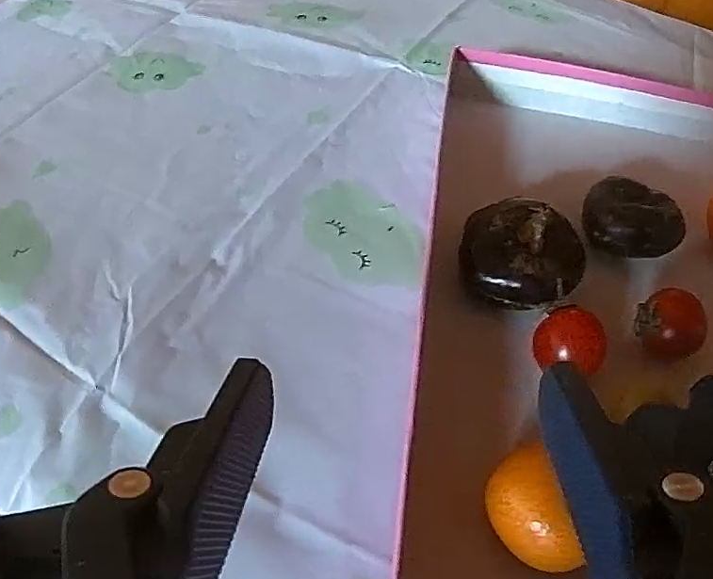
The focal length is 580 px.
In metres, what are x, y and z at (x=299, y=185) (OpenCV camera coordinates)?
(-0.026, -0.046, 0.258)

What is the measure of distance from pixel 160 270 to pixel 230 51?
175 millimetres

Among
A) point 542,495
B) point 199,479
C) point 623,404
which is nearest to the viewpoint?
point 199,479

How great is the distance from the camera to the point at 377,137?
0.921ft

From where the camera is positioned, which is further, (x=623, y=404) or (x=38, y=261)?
(x=38, y=261)

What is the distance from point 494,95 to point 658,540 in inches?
10.67

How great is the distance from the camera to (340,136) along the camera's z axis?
0.281 metres

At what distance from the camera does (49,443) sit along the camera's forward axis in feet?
0.569

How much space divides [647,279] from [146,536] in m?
0.218

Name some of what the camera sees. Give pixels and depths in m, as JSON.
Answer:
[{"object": "orange", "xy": [525, 513], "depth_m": 0.139}]

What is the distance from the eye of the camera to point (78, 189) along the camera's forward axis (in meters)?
0.252

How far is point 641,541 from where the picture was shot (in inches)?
2.67

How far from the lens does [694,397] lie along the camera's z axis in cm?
16.6

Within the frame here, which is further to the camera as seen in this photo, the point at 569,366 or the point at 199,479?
the point at 569,366

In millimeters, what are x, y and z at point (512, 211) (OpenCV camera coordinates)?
(58, -29, 209)

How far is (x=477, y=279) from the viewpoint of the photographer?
204mm

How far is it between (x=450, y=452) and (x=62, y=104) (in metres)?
0.283

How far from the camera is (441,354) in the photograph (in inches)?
7.86
